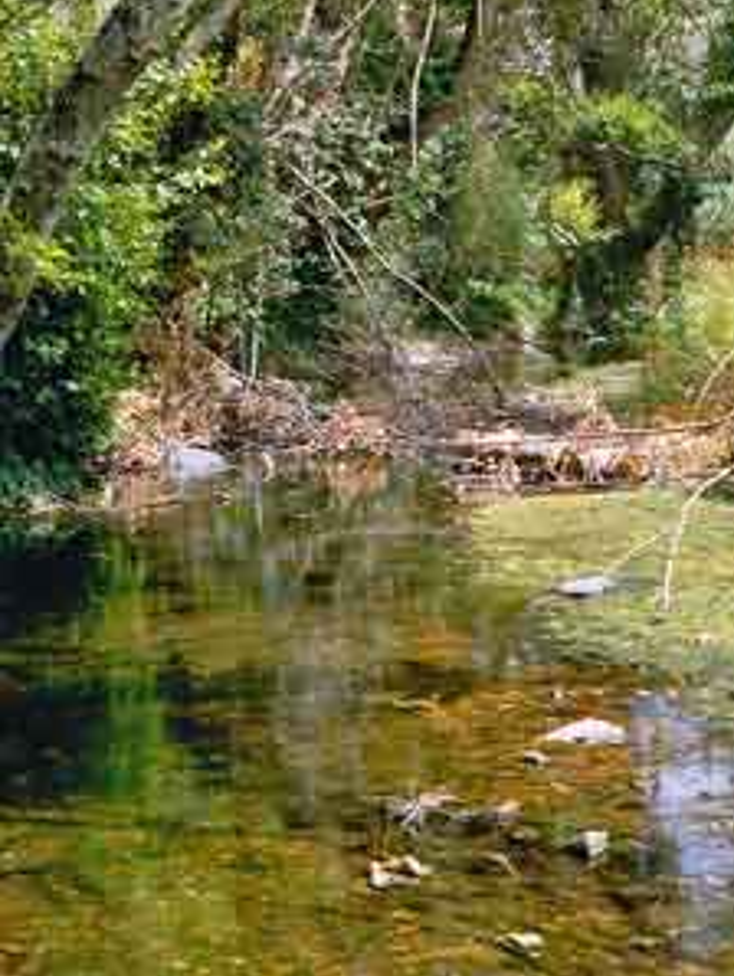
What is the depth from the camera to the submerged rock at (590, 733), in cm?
611.7
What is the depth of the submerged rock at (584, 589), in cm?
847.7
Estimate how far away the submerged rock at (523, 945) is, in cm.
437.1
